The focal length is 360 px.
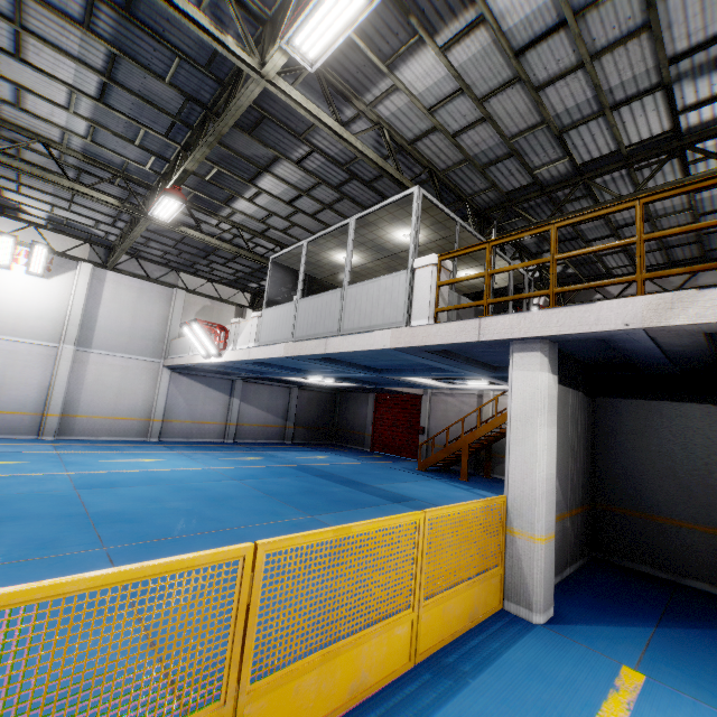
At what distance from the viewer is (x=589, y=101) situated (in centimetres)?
731

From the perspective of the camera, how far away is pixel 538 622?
4.67m

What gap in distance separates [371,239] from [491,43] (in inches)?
179

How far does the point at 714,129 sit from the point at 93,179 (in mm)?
16889

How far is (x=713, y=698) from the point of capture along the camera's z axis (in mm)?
3611

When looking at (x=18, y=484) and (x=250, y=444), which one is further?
(x=250, y=444)

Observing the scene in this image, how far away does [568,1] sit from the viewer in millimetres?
5645

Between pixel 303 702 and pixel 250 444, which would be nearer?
pixel 303 702

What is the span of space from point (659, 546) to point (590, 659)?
160 inches

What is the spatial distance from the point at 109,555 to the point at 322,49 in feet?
26.8

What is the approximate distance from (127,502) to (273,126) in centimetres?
945

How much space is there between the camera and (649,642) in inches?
177

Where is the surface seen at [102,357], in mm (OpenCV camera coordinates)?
(-12106, -26, 16953)

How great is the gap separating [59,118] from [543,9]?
11.2 metres

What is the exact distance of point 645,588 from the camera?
6.11 meters

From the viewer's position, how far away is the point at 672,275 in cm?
417

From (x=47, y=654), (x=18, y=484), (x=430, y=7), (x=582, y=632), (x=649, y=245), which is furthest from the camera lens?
(x=649, y=245)

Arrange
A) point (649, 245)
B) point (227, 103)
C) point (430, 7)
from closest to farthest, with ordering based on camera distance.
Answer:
point (430, 7) → point (227, 103) → point (649, 245)

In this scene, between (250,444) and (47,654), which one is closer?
(47,654)

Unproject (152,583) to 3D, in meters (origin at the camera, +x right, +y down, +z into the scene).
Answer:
(-2.71, 2.97, 4.73)

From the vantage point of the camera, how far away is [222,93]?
7797mm

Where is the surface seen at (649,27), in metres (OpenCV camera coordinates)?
(4.73, -5.39, 5.83)

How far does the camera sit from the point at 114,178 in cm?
1112
